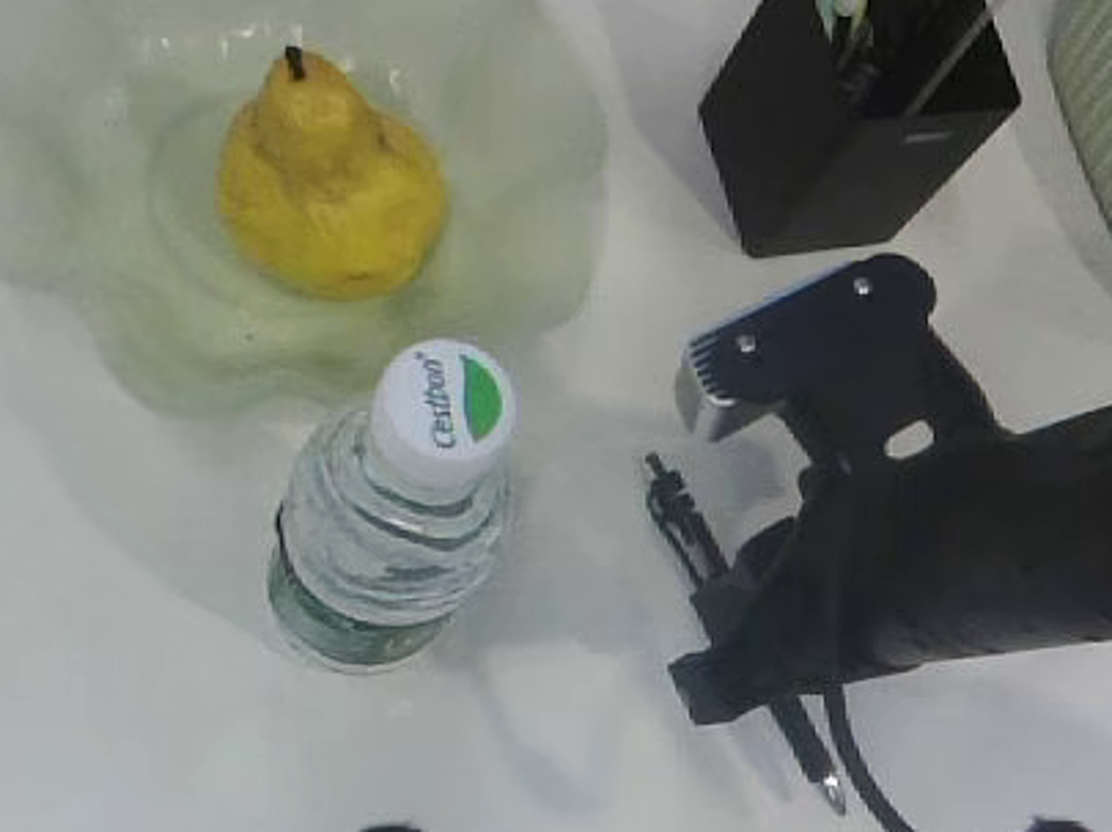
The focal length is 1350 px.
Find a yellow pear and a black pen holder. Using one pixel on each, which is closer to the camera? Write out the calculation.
Yellow pear: at (328, 196), depth ≈ 44.2 cm
Black pen holder: at (822, 171), depth ≈ 50.8 cm
Compare the depths: 44.2 < 50.8
Answer: yellow pear
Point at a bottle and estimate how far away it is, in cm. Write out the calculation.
Position in the image: (396, 506)
Edges: (315, 434), (483, 580)
Apparent size = √((483 - 315)² + (580 - 434)²) = 223 px
Physical size ≈ 6.0 cm
Depth = focal length × physical size / apparent size = 1350 × 6.0 / 223 = 36.3 cm
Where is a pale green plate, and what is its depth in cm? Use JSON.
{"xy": [97, 72], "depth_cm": 47.4}
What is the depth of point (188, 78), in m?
0.496
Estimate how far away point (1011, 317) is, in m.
0.612
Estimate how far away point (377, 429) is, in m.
0.314
